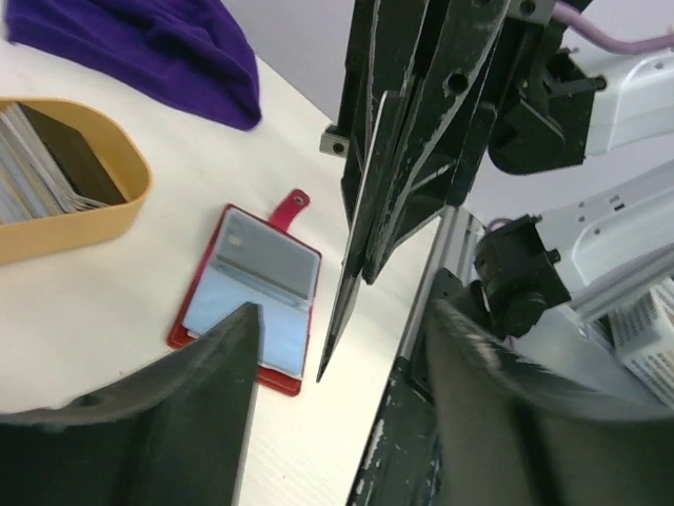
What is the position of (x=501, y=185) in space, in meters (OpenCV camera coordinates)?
(0.261, -0.108, 0.713)

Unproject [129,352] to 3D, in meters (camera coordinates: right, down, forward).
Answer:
(-0.131, 0.063, 0.289)

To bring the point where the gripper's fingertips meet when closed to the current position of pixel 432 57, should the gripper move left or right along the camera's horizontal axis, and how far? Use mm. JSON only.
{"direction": "right", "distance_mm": 35}

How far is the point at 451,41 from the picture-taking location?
0.167m

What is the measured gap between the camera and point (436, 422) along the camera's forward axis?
408 millimetres

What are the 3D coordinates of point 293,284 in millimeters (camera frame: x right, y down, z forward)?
(-37, 27, 393)

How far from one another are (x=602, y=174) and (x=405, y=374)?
0.456 meters

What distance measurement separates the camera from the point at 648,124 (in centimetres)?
29.2

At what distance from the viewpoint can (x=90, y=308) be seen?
29.1 centimetres

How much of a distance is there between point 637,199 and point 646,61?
0.413 feet

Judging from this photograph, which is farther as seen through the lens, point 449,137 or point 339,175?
point 339,175

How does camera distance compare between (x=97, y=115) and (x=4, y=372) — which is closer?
(x=4, y=372)

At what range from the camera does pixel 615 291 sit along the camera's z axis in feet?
2.299

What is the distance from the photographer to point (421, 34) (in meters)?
0.173

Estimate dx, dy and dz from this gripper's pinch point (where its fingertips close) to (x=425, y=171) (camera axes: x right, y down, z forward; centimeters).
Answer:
(3.7, -5.5, 5.1)

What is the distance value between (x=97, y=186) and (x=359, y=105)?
198 millimetres

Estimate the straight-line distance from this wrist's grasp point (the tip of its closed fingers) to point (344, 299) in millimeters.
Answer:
17

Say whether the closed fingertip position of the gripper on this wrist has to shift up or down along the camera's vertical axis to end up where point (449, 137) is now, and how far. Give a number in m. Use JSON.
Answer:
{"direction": "up", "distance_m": 0.070}

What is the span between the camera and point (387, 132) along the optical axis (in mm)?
167

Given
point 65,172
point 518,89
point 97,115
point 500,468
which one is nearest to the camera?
point 500,468

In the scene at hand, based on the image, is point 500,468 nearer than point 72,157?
Yes

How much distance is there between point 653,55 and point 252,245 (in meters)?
0.318

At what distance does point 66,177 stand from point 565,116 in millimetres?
309

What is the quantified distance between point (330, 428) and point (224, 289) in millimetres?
132

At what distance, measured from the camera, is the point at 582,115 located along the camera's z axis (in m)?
0.277

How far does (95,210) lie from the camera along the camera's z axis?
285mm

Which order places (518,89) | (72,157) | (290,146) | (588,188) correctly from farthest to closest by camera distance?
(588,188), (290,146), (72,157), (518,89)
